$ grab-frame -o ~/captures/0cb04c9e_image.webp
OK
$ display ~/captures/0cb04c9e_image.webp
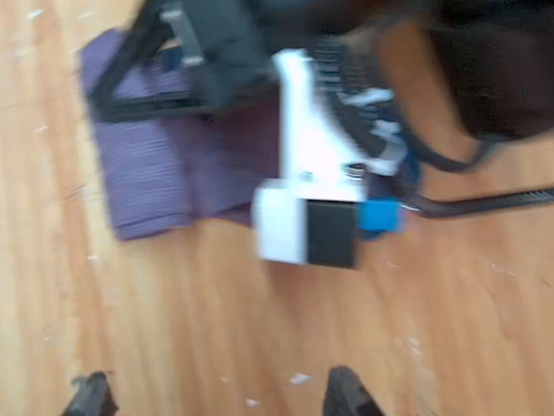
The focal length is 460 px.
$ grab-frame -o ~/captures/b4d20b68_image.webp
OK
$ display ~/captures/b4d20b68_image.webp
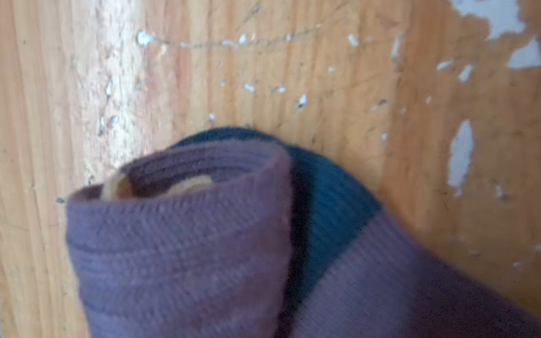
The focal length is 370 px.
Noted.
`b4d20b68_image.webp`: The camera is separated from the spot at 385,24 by 10.4 centimetres.
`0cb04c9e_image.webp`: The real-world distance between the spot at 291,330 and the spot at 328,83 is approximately 16.0 centimetres.
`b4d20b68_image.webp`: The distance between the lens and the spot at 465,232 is 11.0 centimetres.
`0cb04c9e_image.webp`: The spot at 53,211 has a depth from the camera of 22.5 centimetres.
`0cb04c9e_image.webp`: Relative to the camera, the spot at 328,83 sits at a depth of 18.0 centimetres.
